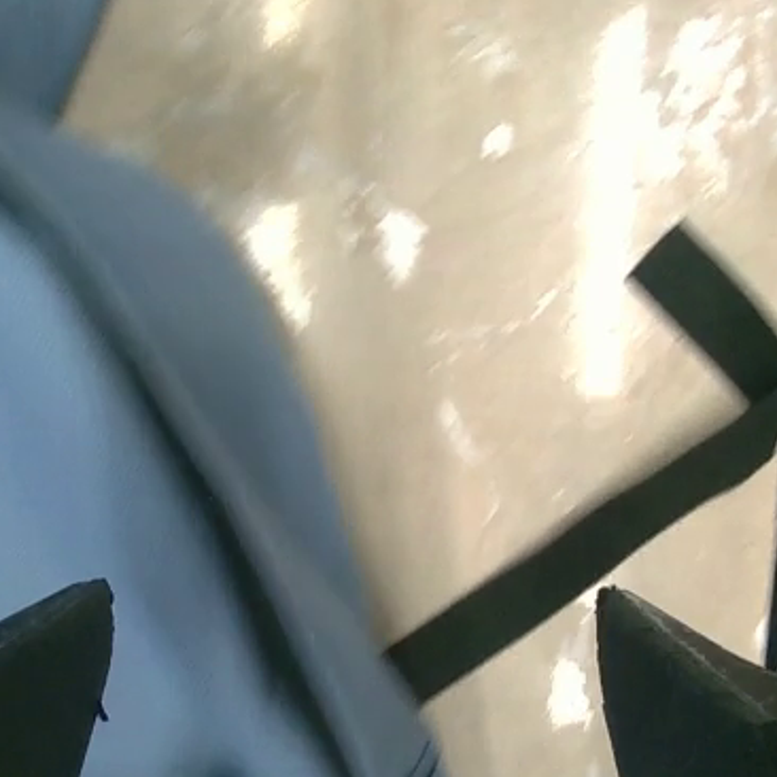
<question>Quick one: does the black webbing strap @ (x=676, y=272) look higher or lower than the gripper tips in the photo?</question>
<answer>higher</answer>
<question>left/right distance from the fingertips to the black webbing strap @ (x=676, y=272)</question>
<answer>right 10.8 cm</answer>
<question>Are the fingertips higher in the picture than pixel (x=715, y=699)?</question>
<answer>yes</answer>
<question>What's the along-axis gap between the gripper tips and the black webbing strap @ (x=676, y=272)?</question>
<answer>~16.4 cm</answer>
